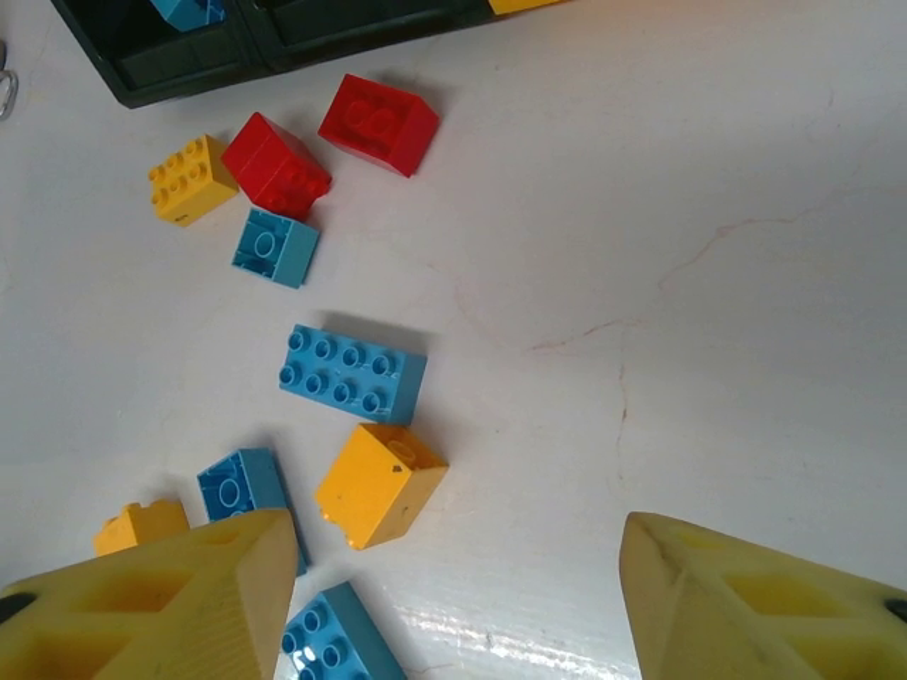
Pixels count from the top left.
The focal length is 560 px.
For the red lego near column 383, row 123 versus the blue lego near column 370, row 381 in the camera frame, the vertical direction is up.
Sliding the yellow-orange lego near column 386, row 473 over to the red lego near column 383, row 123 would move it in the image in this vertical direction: up.
